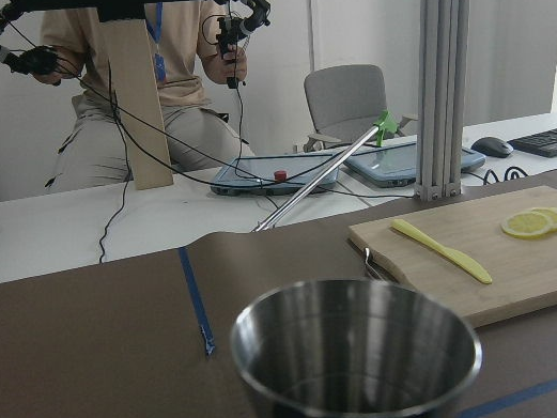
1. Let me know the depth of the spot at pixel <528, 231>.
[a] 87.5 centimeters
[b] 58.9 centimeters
[b]
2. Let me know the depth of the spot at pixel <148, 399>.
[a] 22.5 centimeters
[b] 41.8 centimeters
[b]
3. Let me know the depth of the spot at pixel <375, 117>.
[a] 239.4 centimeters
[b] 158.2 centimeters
[a]
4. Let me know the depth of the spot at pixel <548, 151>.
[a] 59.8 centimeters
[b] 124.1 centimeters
[b]
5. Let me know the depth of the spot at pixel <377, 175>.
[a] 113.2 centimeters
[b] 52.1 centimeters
[a]
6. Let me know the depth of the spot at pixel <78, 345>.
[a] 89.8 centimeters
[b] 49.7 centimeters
[b]
